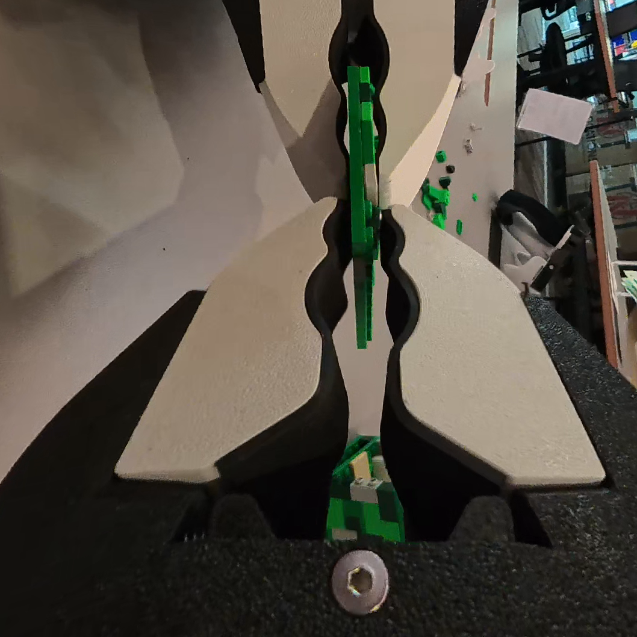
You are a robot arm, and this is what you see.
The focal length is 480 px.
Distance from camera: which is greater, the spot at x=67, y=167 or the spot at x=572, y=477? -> The spot at x=67, y=167
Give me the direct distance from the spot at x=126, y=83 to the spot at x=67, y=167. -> About 5.0 centimetres
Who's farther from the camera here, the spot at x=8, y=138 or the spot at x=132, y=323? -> The spot at x=132, y=323
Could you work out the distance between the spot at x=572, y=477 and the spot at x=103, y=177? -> About 19.5 centimetres
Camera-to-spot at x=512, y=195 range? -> About 62.2 centimetres
